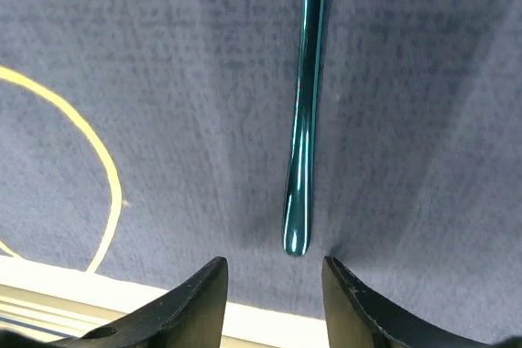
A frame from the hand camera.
Input: sideways move needed to align with the teal spoon at <296, 231> in inches?
Output: 0.3 in to the right
